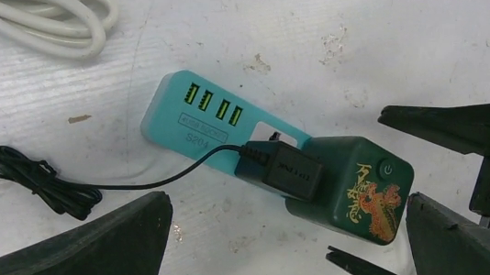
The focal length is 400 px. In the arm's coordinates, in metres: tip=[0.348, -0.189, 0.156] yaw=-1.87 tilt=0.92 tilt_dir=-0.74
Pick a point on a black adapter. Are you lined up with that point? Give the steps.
Black adapter: pixel (274, 167)
Spot straight below the gripper: (199, 166)
Offset right in the picture ≈ 0.027 m
Offset up in the picture ≈ 0.004 m
Picture right, in the arm's axes = (cos(yaw), sin(yaw)) = (cos(-1.87), sin(-1.87)) = (-0.295, -0.956)
Picture up, in the arm's axes = (-sin(yaw), cos(yaw)) = (0.956, -0.295)
Move = offset right × picture right + offset up × picture up = 0.027 × (-0.295, -0.956) + 0.004 × (0.956, -0.295) = (-0.004, -0.027) m
Goal = tip + move = (0.348, -0.189) + (-0.004, -0.027) = (0.344, -0.216) m
Length of the move = √((-0.004)² + (-0.027)²) = 0.027 m
Lined up (within 0.02 m)? 0.027 ≥ 0.02, so no
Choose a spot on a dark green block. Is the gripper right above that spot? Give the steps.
Dark green block: pixel (358, 204)
Spot straight below the gripper: (199, 166)
Offset right in the picture ≈ 0.075 m
Offset up in the picture ≈ -0.019 m
Picture right, in the arm's axes = (cos(yaw), sin(yaw)) = (cos(-1.87), sin(-1.87)) = (-0.295, -0.956)
Picture up, in the arm's axes = (-sin(yaw), cos(yaw)) = (0.956, -0.295)
Move = offset right × picture right + offset up × picture up = 0.075 × (-0.295, -0.956) + (-0.019) × (0.956, -0.295) = (-0.040, -0.066) m
Goal = tip + move = (0.348, -0.189) + (-0.040, -0.066) = (0.308, -0.255) m
Length of the move = √((-0.040)² + (-0.066)²) = 0.077 m
Lined up (within 0.02 m)? 0.077 ≥ 0.02, so no
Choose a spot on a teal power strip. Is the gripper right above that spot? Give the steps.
Teal power strip: pixel (198, 117)
Spot straight below the gripper: (199, 166)
Offset right in the picture ≈ -0.002 m
Offset up in the picture ≈ 0.032 m
Picture right, in the arm's axes = (cos(yaw), sin(yaw)) = (cos(-1.87), sin(-1.87)) = (-0.295, -0.956)
Picture up, in the arm's axes = (-sin(yaw), cos(yaw)) = (0.956, -0.295)
Move = offset right × picture right + offset up × picture up = -0.002 × (-0.295, -0.956) + 0.032 × (0.956, -0.295) = (0.031, -0.008) m
Goal = tip + move = (0.348, -0.189) + (0.031, -0.008) = (0.379, -0.197) m
Length of the move = √(0.031² + (-0.008)²) = 0.032 m
Lined up (within 0.02 m)? 0.032 ≥ 0.02, so no
